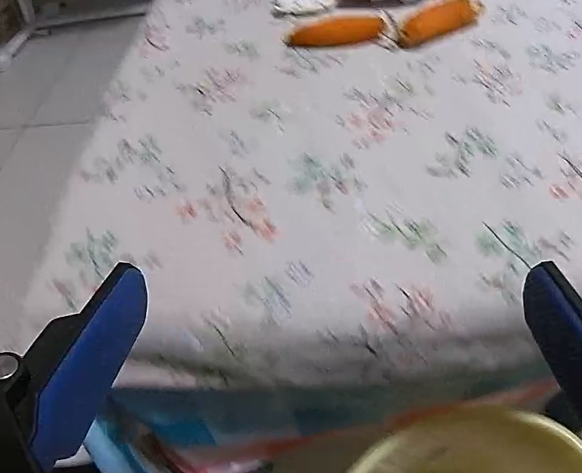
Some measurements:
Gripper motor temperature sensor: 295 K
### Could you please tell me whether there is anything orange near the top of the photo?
Yes, there is.

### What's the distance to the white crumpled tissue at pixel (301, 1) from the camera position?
37.4 centimetres.

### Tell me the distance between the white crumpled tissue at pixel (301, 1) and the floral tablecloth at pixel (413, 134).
18.9 centimetres.

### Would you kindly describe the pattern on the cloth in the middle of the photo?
It has a scattered floral pattern with small sprigs in green, pink and bluish tones.

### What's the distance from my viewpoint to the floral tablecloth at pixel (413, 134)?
26.8 centimetres.

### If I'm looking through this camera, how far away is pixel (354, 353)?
20.0 centimetres.

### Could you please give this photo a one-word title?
Tabletop

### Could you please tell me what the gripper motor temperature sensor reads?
The gripper motor temperature sensor reads 295 K.

